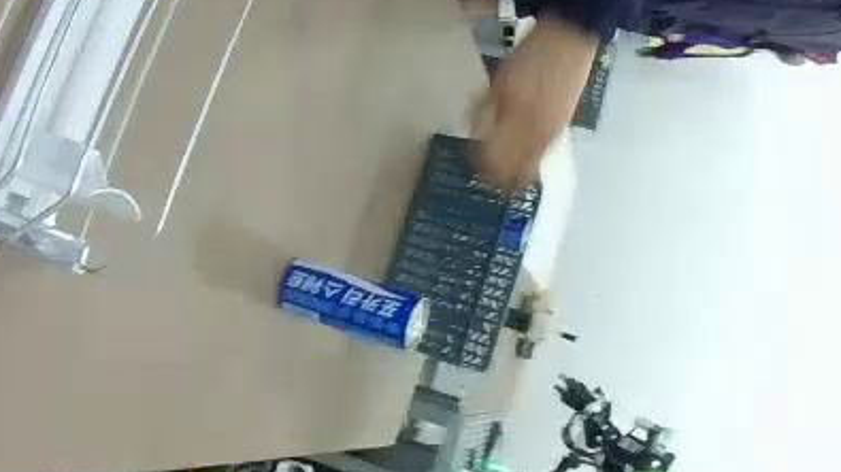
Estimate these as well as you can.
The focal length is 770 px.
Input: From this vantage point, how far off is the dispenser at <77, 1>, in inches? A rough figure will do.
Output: I'd estimate 15 inches.
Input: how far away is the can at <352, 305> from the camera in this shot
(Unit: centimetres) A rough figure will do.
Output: Around 71 centimetres.
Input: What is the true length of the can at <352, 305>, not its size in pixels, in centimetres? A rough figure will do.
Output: I make the can at <352, 305> about 14 centimetres.
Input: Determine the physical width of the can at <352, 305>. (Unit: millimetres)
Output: Around 51 millimetres across.
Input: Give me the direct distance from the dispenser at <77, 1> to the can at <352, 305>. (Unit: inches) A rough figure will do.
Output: Best guess: 16 inches.
